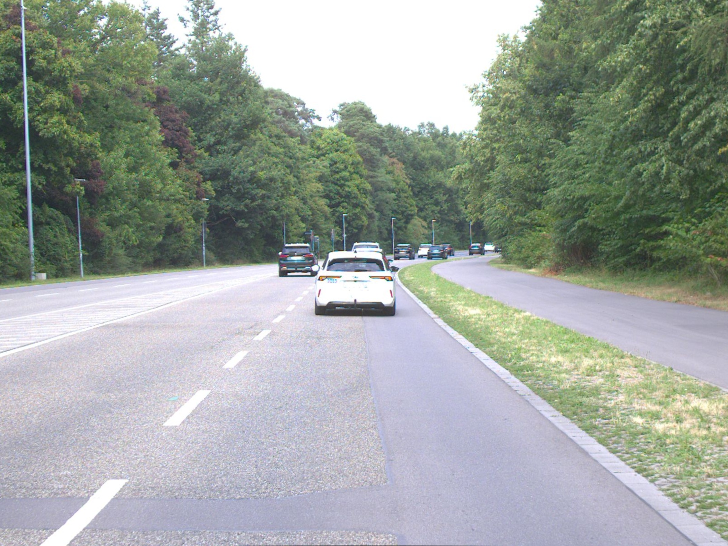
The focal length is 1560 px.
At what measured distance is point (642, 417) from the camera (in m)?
13.9

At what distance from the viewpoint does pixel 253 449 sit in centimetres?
1166

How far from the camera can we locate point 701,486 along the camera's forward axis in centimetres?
1001

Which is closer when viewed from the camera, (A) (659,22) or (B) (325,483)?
(B) (325,483)

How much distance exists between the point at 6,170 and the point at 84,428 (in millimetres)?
69172

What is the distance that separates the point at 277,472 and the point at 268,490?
773 millimetres

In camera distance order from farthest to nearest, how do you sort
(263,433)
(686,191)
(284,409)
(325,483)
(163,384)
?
(686,191)
(163,384)
(284,409)
(263,433)
(325,483)

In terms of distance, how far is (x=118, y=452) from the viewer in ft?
37.8

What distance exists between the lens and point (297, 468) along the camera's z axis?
10.8 m

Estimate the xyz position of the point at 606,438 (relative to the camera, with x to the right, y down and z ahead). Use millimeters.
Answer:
(1959, 1330, 12629)

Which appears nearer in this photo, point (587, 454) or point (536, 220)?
point (587, 454)

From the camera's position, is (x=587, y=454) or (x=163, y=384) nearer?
(x=587, y=454)

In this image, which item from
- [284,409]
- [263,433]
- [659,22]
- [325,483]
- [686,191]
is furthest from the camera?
[686,191]

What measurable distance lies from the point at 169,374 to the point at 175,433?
5.73m

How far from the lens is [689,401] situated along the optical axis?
49.1 feet

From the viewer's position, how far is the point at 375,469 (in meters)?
10.7

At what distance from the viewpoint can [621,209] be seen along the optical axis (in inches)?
1983

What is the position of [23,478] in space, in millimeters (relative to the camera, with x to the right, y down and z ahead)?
(-2236, 1340, 10234)

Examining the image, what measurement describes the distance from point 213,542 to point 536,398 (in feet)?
27.4

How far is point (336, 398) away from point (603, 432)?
3.32 metres

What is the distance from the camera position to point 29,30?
78262 millimetres

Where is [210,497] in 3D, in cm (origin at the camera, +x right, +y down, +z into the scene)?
(-94, 137, 954)

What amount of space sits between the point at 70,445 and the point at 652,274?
40909mm
